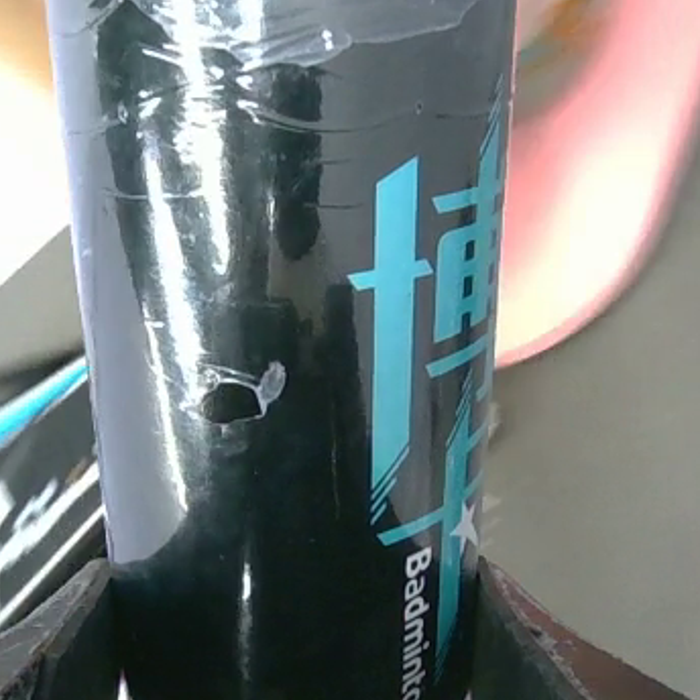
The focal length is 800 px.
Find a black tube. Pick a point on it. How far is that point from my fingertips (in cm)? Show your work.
Where the fingertips would meet: at (305, 579), depth ~ 14.9 cm
Black tube: at (287, 139), depth ~ 8.8 cm
Forward = object depth - fingertip depth = 8.8 - 14.9 = -6.1 cm
Right of the fingertips ~ 0.0 cm
Down from the fingertips ~ -5.7 cm
Total distance = sqrt(forward**2 + right**2 + down**2) = sqrt((-6.1)**2 + 0.0**2 + (-5.7)**2) = 8.3 cm
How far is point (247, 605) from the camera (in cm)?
10.8
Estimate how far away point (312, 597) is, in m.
0.107
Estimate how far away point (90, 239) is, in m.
0.102
